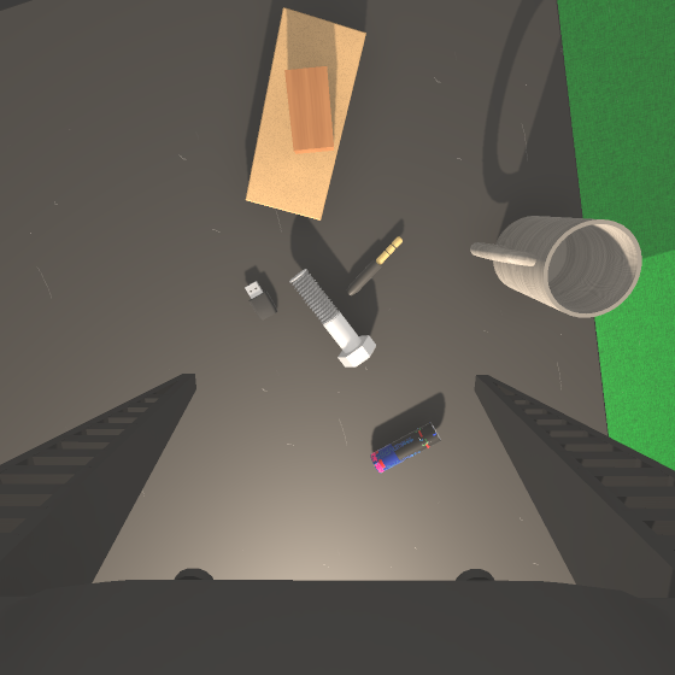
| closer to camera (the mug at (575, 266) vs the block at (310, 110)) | The block. |
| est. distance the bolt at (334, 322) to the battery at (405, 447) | 0.147 m. |
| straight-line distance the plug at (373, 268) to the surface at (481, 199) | 0.113 m. |
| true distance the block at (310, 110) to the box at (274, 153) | 0.048 m. |
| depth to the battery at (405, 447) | 0.445 m. |
